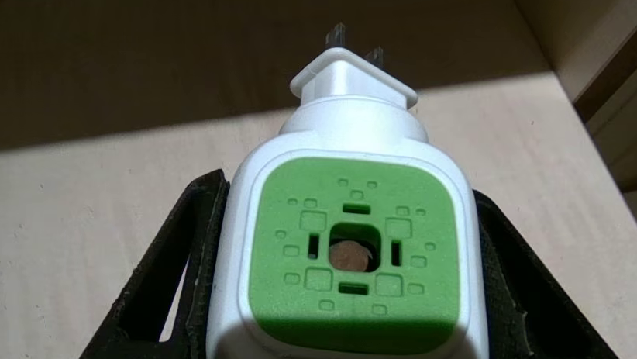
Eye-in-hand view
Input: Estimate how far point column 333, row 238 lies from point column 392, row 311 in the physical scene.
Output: 1.7 centimetres
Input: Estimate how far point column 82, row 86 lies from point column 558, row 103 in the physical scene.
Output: 21.1 centimetres
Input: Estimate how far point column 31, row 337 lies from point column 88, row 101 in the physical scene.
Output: 10.2 centimetres
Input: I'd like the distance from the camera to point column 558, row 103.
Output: 23.0 centimetres
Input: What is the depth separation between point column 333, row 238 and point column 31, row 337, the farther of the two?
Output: 7.9 centimetres
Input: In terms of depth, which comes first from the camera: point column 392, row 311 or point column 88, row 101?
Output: point column 392, row 311
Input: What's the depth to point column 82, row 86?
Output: 22.1 centimetres
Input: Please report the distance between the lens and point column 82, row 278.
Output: 17.8 centimetres
